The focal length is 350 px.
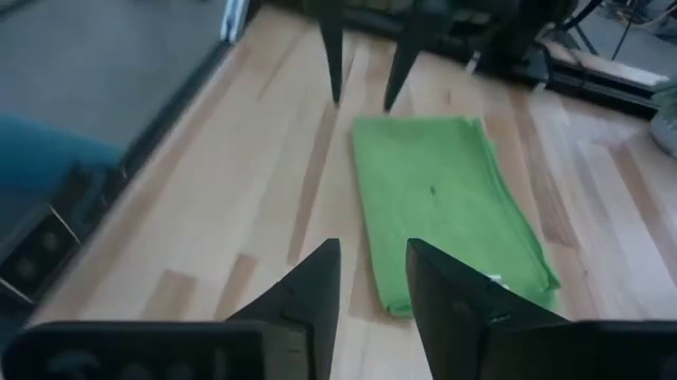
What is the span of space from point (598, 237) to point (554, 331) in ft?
1.30

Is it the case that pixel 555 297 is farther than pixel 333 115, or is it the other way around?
pixel 333 115

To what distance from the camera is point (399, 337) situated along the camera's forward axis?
0.819 ft

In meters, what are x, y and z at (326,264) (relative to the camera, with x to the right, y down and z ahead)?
(-0.003, 0.018, 0.083)

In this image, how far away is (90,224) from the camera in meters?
0.24

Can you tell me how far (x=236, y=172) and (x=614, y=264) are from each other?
1.238 feet

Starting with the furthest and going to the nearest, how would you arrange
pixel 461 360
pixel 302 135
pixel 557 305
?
1. pixel 302 135
2. pixel 557 305
3. pixel 461 360

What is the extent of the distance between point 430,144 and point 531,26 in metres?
0.24

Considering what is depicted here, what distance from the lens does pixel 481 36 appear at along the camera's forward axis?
494 mm

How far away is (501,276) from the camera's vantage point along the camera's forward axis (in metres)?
0.29

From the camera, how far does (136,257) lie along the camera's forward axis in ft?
0.79

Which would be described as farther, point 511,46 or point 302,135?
point 511,46

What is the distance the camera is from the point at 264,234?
279 mm

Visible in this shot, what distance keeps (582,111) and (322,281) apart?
0.57 m

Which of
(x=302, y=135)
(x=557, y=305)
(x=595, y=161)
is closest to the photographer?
(x=557, y=305)

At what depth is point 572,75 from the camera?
1.663ft

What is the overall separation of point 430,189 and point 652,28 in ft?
12.24

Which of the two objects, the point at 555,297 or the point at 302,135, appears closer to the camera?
the point at 555,297

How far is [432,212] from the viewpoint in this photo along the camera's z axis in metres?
0.32

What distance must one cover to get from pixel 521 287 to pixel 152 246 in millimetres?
296

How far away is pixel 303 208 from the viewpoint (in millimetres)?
302

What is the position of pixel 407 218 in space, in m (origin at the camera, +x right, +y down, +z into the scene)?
(0.063, 0.026, 0.313)

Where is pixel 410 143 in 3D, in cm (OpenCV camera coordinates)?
(7.9, -5.0, 37.5)
